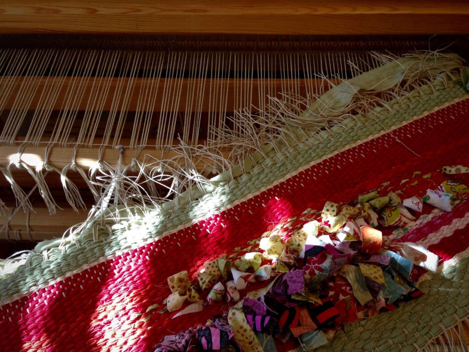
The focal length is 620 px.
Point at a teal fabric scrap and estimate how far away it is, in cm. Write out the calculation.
Pixel: (391, 289)
Edge pixels: (385, 271), (395, 301)
Size in the image = sqrt((395 - 385)**2 + (301 - 271)**2) = 32 px
True size ~ 4.0 cm
Distance = focal length * true size / size in the image = 620 * 4.0 / 32 = 77.5 cm
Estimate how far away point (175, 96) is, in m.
1.02
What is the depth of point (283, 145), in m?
0.92
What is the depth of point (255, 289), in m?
0.81
